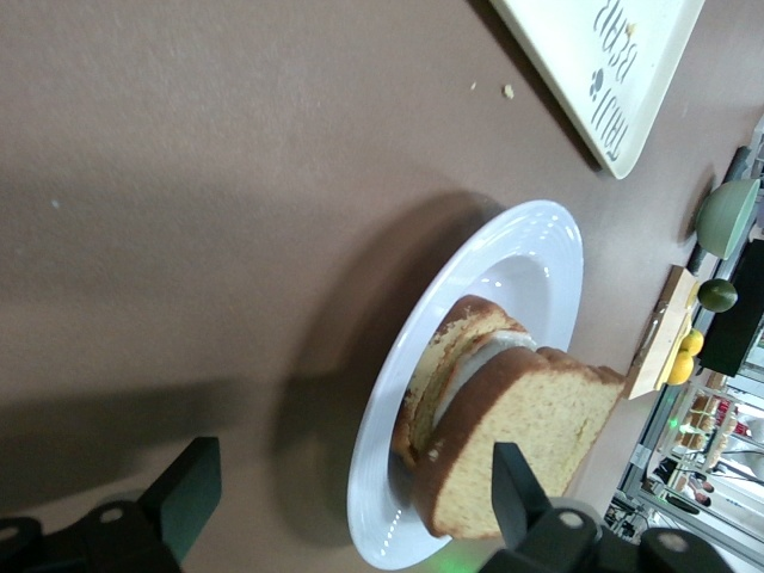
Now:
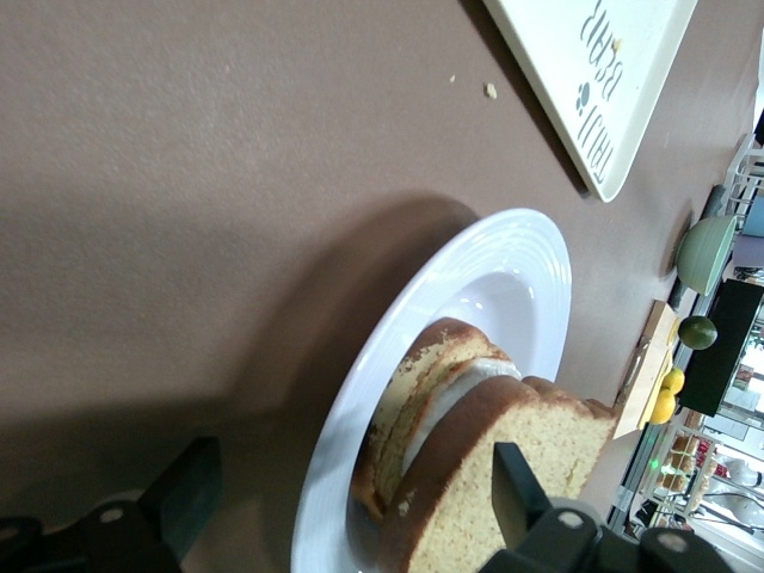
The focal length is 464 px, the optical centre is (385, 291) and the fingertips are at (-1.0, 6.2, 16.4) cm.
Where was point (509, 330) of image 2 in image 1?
[525, 304]
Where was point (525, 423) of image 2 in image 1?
[537, 387]
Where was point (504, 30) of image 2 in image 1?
[518, 36]
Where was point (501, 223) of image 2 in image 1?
[519, 215]
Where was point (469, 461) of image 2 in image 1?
[488, 418]
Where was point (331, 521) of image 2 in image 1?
[376, 471]
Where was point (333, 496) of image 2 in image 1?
[377, 451]
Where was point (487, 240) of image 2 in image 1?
[506, 230]
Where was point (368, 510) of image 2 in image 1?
[404, 459]
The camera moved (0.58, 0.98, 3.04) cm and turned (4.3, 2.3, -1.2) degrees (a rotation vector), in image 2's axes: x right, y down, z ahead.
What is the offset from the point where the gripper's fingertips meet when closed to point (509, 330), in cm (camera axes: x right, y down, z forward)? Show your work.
Match in image 1: (525, 304)
Lens distortion: small
Corrected for the turn = (525, 304) rotated by (-4.3, -2.3, 1.2) degrees = (505, 341)
Shift in y = 341 - 330 = 11 px
Pixels from centre = 341 - 291 = 50 px
Depth = (focal length × move down - pixels from centre × move ahead) / shift = (464 × 0.98 - 50 × 3.04) / 11 = (454.72 - 152) / 11 = 302.72 / 11 = 27.5 cm
Right of the camera = (x - centre x) × depth / focal length = (509 - 385) × 27.5 / 464 = 7.3 cm
Down from the camera = (y - centre y) × depth / focal length = (330 - 291) × 27.5 / 464 = 2.3 cm
From the fingertips = (right, down, depth) - fingertips = (7.3, 2.3, 27.5) - (-1.0, 6.2, 16.4) = (8.3, -3.9, 11.1) cm
Between the fingers? no
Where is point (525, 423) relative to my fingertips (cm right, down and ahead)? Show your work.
Match in image 1: (537, 387)
Lens distortion: small
Corrected for the turn = (537, 387) rotated by (-4.3, -2.3, 1.2) degrees = (517, 426)
Shift in x = 517 - 525 = -8 px, too small to triangulate
Estimated depth ≈ 19.4 cm
Right of the camera = (x - centre x) × depth / focal length = (525 - 385) × 19.4 / 464 = 5.9 cm
Down from the camera = (y - centre y) × depth / focal length = (423 - 291) × 19.4 / 464 = 5.5 cm
From the fingertips = (right, down, depth) - fingertips = (5.9, 5.5, 19.4) - (-1.0, 6.2, 16.4) = (6.9, -0.7, 3.0) cm
Between the fingers? no
